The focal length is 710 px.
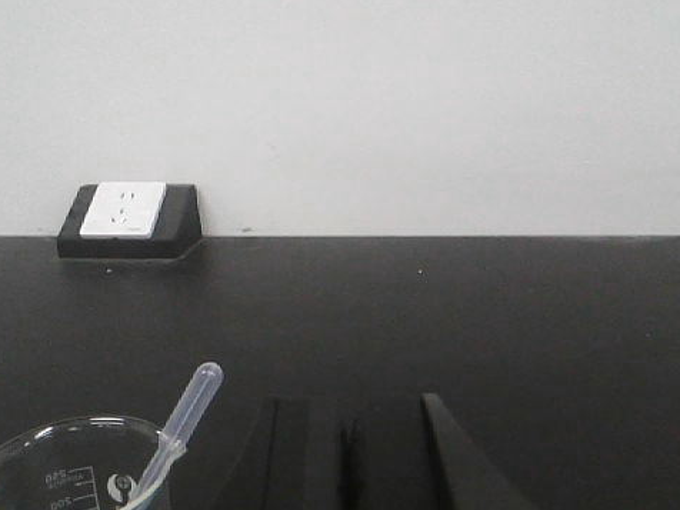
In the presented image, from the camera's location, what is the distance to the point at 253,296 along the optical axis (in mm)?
680

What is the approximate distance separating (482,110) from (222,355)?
0.421m

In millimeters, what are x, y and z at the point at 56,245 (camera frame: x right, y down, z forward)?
(-346, -12, 868)

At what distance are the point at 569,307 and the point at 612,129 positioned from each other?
0.868ft

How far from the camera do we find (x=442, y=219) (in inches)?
33.05

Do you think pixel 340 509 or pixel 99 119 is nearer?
pixel 340 509

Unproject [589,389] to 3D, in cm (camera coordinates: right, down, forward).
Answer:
(17.4, 9.4, 48.9)

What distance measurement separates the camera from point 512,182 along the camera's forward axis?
2.674 ft

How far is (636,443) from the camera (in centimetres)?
42.5

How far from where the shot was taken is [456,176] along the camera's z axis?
821 mm

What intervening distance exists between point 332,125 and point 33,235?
0.413 meters

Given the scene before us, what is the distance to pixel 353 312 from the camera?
0.632m

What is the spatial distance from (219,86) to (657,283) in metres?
0.518

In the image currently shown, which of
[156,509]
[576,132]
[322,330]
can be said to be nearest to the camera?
[156,509]

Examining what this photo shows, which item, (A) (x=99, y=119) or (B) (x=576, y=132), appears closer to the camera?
(B) (x=576, y=132)

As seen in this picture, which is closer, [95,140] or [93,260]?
[93,260]

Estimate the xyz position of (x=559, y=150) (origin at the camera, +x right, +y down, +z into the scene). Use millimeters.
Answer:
(249, -118, 797)

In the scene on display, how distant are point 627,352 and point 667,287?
0.151 m

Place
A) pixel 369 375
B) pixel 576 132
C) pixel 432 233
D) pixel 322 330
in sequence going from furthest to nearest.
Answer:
pixel 432 233 → pixel 576 132 → pixel 322 330 → pixel 369 375

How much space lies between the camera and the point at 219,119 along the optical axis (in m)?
0.834

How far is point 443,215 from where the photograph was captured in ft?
2.748

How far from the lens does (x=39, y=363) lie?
56.3cm

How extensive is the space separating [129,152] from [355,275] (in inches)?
13.26
